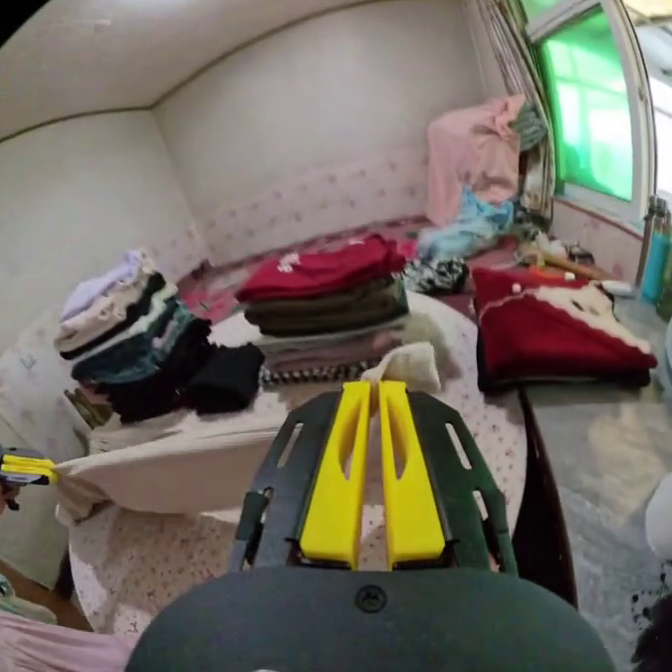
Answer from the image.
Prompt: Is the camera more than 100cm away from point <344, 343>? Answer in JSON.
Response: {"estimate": false}

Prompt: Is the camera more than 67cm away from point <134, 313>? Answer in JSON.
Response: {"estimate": true}

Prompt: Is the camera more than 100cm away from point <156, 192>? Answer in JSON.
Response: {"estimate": true}

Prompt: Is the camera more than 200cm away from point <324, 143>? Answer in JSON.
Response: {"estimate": true}

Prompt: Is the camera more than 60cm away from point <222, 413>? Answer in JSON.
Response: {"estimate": true}

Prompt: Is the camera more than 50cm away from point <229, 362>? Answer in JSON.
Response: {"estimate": true}

